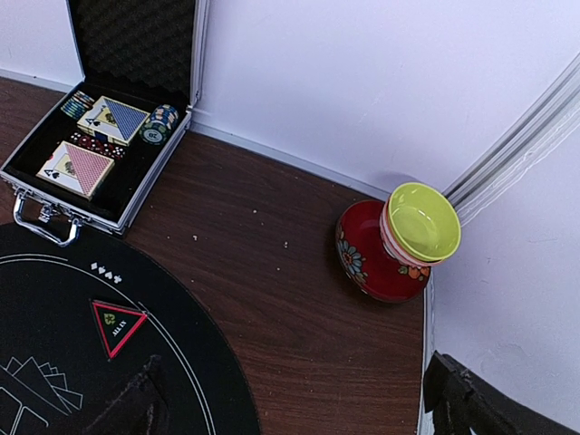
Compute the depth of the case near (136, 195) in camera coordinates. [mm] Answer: Looks like 319 millimeters.
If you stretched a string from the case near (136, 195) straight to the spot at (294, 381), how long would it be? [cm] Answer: About 27 centimeters.
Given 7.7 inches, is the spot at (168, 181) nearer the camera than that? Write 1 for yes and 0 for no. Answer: 0
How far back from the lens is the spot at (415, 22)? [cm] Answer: It's about 28 centimeters away.
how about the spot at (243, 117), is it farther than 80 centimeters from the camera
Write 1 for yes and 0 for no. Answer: 0
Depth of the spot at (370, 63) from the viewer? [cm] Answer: Close to 34 centimeters.
